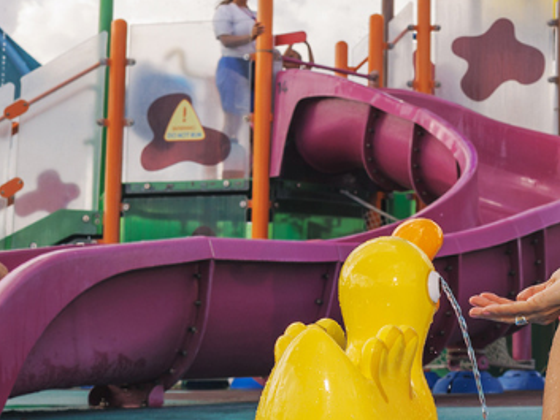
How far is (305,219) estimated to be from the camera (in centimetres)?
1017

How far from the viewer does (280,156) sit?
948 centimetres

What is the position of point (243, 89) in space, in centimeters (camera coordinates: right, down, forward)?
(-24, -89, 921)

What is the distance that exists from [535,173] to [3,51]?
33.6 metres

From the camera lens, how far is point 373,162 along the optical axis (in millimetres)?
9263

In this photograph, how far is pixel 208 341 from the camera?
6.14 metres

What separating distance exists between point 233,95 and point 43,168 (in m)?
1.58

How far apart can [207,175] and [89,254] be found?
3.58m

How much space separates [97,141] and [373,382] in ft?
26.3

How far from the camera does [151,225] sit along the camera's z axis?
9.32 m

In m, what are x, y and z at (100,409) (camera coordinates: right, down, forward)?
(-0.91, 1.05, 6.83)

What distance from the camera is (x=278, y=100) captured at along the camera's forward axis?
9576mm

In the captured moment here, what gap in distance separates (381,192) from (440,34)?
1.46 m

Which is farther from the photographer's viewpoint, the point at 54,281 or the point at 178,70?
the point at 178,70

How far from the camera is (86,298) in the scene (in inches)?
226

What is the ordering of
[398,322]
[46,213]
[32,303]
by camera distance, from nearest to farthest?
[398,322]
[32,303]
[46,213]

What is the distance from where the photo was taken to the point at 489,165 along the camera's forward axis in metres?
8.92

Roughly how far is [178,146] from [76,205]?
2.95 ft

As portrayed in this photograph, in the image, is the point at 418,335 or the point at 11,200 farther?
the point at 11,200

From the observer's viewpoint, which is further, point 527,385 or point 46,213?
point 46,213

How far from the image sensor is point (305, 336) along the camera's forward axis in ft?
5.41

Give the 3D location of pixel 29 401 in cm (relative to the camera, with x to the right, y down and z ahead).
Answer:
(-153, 121, 829)

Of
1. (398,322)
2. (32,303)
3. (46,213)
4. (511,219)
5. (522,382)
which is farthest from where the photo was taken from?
(46,213)
